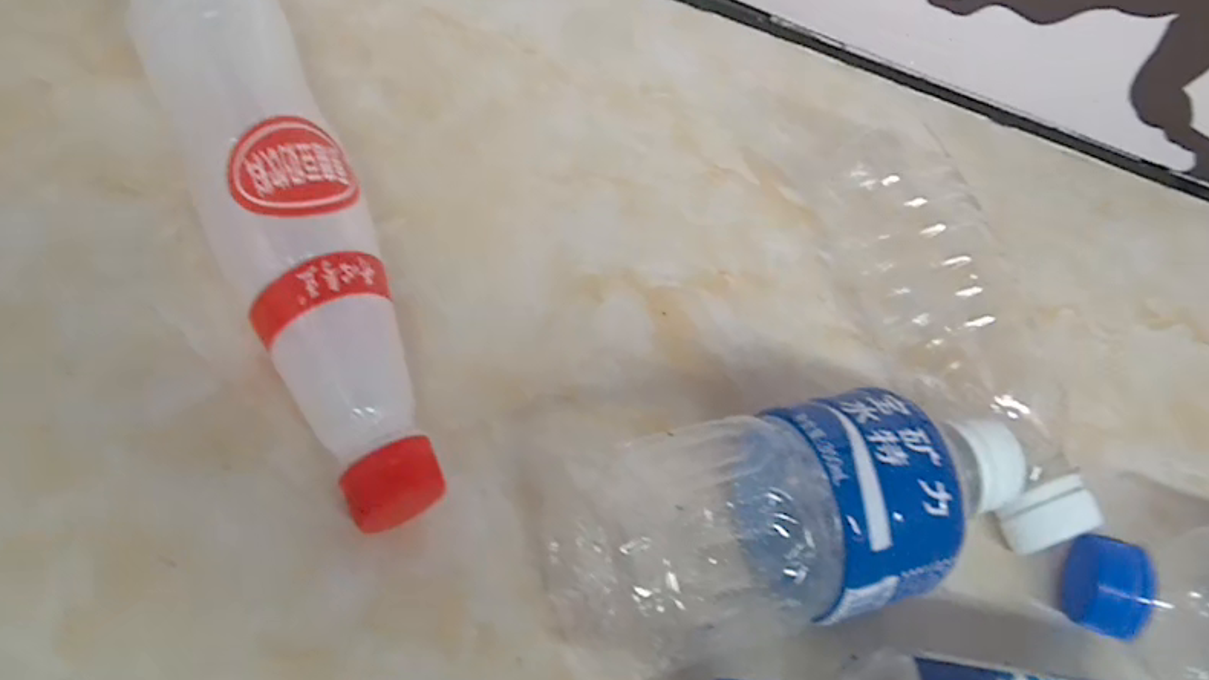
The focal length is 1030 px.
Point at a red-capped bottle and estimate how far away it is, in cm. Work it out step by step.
Position in the image: (293, 233)
Edges: (221, 264), (370, 208)
Size in pixels = √((370 − 221)² + (264 − 208)²) = 159 px
Actual size ≈ 5.0 cm
Depth = focal length × actual size ÷ size in pixels = 1030 × 5.0 ÷ 159 = 32.4 cm
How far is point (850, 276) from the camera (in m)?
0.44
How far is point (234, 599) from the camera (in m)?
0.30
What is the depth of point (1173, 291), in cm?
48.6
